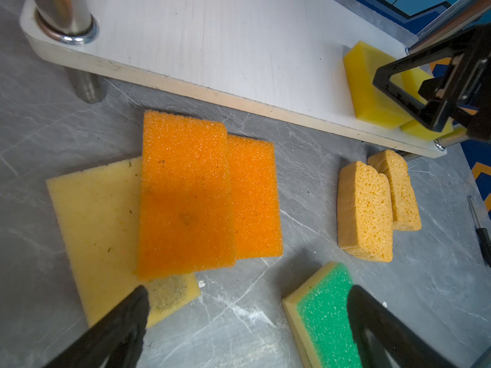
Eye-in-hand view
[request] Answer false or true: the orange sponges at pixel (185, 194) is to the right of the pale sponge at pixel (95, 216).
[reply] True.
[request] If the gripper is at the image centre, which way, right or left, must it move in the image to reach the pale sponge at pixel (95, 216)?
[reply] Left.
